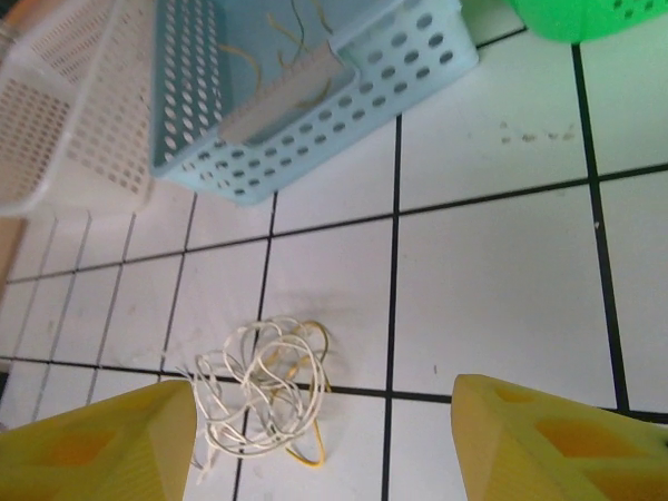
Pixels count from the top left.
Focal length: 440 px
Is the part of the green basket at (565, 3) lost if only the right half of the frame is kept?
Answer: No
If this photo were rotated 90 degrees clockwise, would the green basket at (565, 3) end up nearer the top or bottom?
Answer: Bottom
